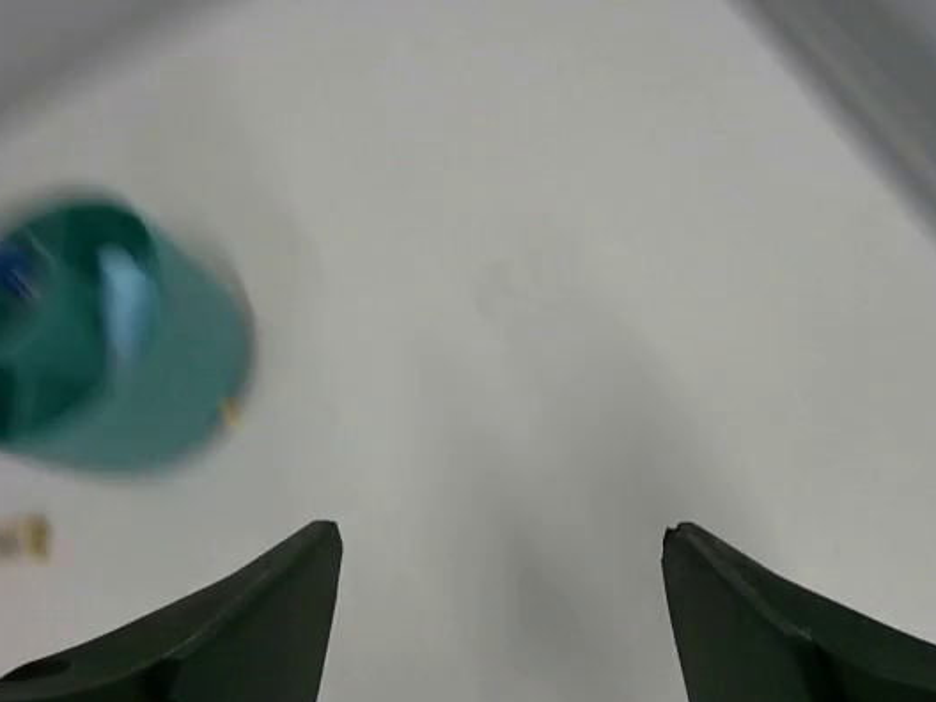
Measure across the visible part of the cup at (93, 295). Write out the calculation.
Physical span ≈ 15.1 cm
Endpoints: (93, 201), (93, 470)
Apparent span = 470 − 201 = 269 px
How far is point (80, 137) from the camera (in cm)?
53.7
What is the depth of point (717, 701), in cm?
11.2
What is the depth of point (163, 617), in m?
0.092
